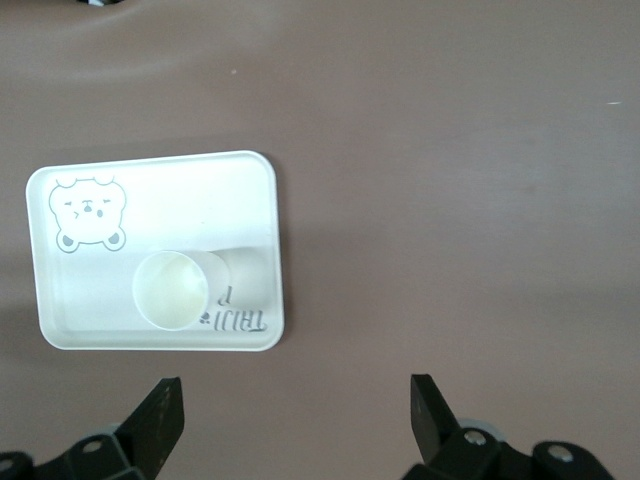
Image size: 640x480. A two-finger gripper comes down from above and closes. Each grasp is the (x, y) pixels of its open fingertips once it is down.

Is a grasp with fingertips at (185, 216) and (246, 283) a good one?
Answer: No

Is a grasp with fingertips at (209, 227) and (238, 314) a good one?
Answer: No

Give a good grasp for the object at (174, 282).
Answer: [[169, 243], [200, 327]]

